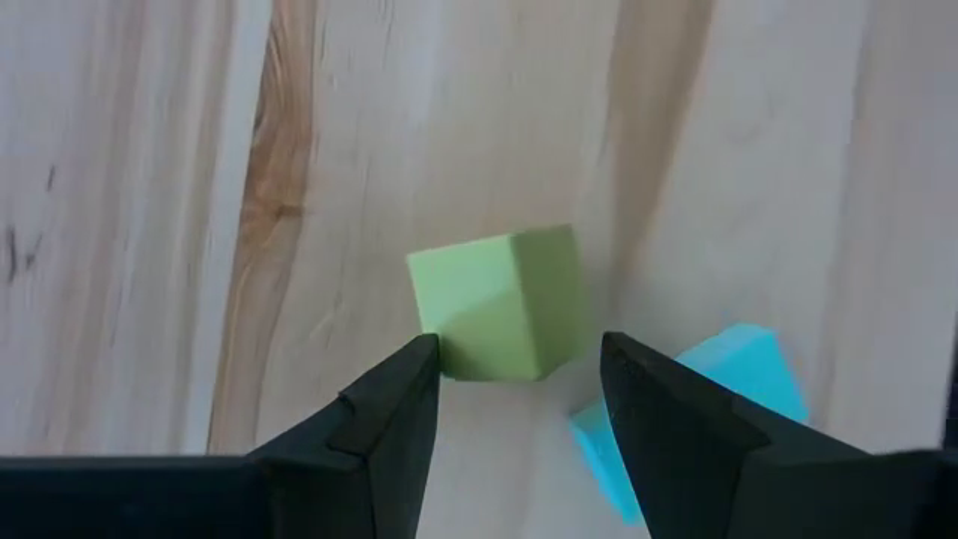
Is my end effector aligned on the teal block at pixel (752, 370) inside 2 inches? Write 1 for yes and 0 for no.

0

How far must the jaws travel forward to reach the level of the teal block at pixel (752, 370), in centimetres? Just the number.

2.0

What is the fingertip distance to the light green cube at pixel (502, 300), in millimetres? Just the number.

16

